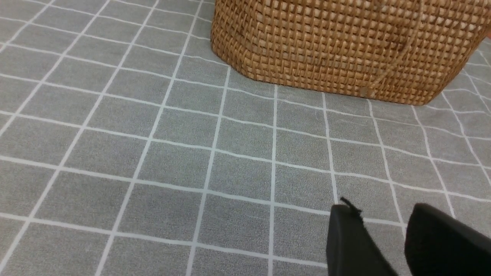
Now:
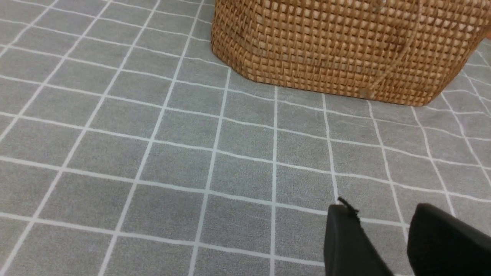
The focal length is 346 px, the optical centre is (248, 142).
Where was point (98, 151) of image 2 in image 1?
[96, 150]
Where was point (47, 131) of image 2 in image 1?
[45, 129]
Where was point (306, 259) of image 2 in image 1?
[304, 259]
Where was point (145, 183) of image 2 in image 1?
[143, 183]
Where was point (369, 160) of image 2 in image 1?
[369, 160]
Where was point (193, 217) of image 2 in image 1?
[191, 217]
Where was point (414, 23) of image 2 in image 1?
[416, 22]
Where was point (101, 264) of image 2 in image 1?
[98, 264]
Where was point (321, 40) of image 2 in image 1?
[322, 39]
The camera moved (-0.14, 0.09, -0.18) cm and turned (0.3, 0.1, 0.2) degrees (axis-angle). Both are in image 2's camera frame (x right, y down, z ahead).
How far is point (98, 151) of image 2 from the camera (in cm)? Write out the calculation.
Match in image 1: (96, 150)
Lens distortion: small
Without the rotation = (96, 150) rotated by (-0.3, -0.1, -0.2) degrees = (95, 152)
Disparity in x = 95 - 98 = -3 px, too small to triangulate
Depth ≈ 24.2 cm
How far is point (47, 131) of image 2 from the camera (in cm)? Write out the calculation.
Match in image 1: (45, 129)
Lens distortion: small
Without the rotation = (45, 129) rotated by (-0.3, -0.1, -0.2) degrees = (44, 132)
Disparity in x = 44 - 47 = -3 px, too small to triangulate
Depth ≈ 24.6 cm
